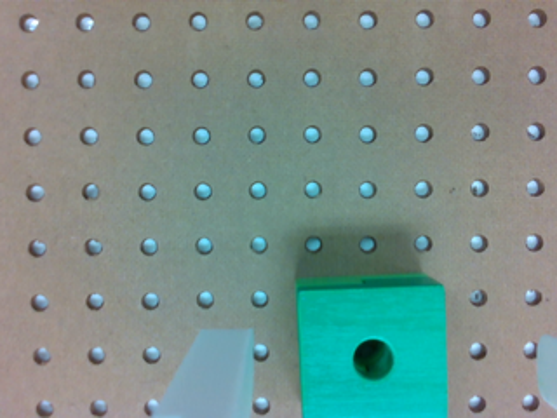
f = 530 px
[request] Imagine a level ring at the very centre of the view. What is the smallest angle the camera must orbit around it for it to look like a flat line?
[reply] About 87 degrees.
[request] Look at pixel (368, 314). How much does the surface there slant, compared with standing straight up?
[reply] About 89 degrees.
